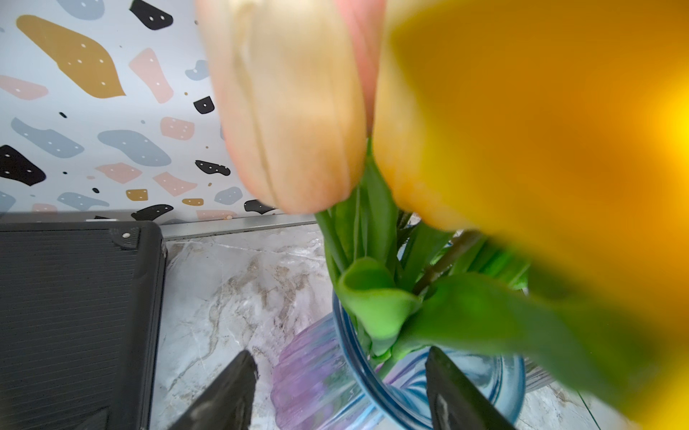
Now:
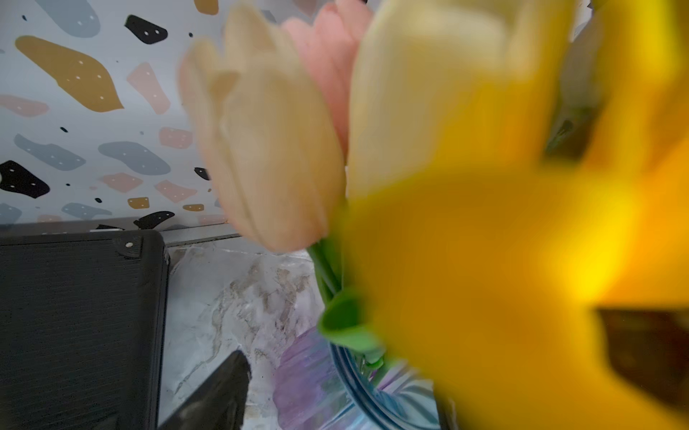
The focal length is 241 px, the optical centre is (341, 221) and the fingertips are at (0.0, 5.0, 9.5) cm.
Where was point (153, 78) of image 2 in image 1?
[156, 65]
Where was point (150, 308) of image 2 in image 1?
[146, 301]
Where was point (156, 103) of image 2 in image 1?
[159, 91]
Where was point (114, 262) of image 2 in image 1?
[110, 252]
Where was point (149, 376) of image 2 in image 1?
[143, 371]
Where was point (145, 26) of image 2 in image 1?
[151, 11]
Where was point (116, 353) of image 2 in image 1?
[109, 346]
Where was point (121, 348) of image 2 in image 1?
[114, 341]
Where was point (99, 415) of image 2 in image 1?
[90, 409]
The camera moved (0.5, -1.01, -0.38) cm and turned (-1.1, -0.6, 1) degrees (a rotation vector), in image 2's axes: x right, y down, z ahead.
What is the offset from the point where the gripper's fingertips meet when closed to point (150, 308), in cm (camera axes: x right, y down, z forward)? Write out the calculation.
In image 1: (146, 301)
Lens distortion: small
With the camera's turn undone = (146, 301) rotated by (1.1, 0.6, -1) degrees = (153, 299)
Parallax in y = 299 − 308 = -9 px, too small to triangulate
Depth by eye ≈ 23.0 cm
Right of the camera ≈ -18.3 cm
Down from the camera ≈ 7.8 cm
From the fingertips = (right, down, depth) − fingertips = (-18.3, 7.8, 23.0) − (0.0, 5.0, 9.5) = (-18.3, 2.8, 13.5) cm
Would the fingertips close on that exact spot? no
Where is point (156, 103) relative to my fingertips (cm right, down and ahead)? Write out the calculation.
In image 1: (159, 91)
Lens distortion: small, but non-square pixels can throw off triangulation
Depth by eye ≈ 22.8 cm
Right of the camera ≈ -17.5 cm
Down from the camera ≈ -10.6 cm
From the fingertips = (right, down, depth) − fingertips = (-17.5, -10.6, 22.8) − (0.0, 5.0, 9.5) = (-17.5, -15.6, 13.3) cm
Would the fingertips close on that exact spot? no
